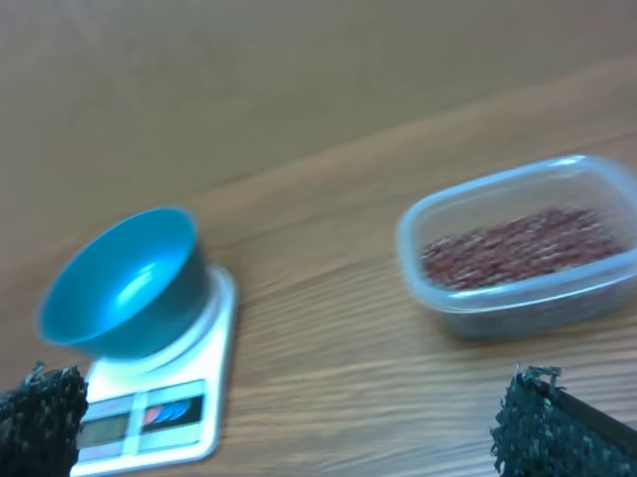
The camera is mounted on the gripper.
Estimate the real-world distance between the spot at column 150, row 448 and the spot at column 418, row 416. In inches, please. 8.5 inches.
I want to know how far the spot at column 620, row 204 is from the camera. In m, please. 0.304 metres.
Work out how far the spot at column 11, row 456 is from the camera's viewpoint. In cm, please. 7.0 centimetres.
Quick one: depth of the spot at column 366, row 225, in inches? 19.0 inches.
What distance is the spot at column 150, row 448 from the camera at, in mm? 345 millimetres.
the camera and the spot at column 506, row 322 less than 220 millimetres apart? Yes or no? No.
